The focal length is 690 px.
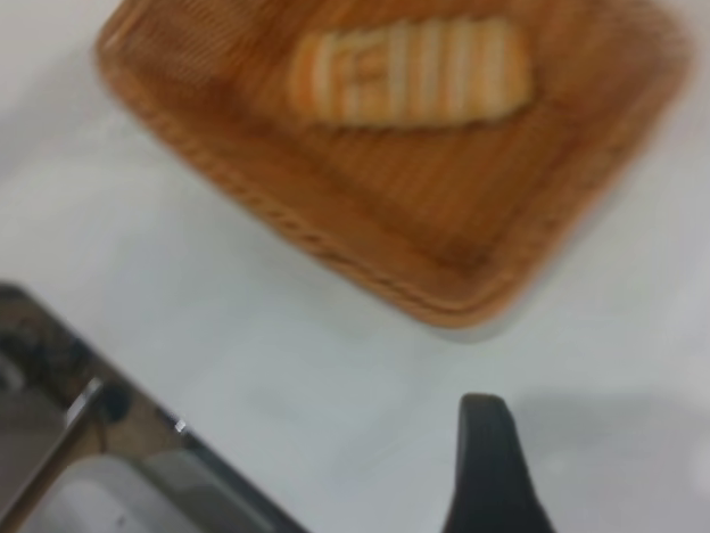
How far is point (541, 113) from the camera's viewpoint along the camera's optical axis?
17.06 inches

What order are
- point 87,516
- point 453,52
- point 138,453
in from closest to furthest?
point 453,52 < point 87,516 < point 138,453

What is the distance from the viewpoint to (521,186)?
42.8cm

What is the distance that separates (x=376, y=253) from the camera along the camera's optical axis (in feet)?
1.282

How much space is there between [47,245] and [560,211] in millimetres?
362

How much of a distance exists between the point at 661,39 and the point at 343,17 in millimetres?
214

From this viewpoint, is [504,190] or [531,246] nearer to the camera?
[531,246]

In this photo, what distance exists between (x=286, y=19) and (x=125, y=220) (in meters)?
0.180

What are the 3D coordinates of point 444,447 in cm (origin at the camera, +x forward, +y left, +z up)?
(42.0, -5.4, -10.9)

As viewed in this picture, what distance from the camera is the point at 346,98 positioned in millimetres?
422

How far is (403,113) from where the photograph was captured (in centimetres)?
41.9

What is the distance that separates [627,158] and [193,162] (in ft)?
0.754

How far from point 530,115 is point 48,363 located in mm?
1205

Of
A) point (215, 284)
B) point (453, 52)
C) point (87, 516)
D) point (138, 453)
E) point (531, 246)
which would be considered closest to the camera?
point (531, 246)

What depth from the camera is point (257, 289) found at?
18.28 inches

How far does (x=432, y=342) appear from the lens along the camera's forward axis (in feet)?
1.423

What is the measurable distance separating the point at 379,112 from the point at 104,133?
21.9 cm

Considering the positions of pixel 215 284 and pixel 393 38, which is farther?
pixel 215 284

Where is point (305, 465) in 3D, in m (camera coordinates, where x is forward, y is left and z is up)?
(0.435, 0.031, -0.125)

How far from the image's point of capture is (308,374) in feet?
1.464

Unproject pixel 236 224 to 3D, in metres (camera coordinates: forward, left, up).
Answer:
(0.477, 0.082, 0.029)

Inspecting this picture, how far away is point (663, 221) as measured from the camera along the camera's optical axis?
1.373 feet

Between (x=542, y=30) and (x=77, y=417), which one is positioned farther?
(x=77, y=417)
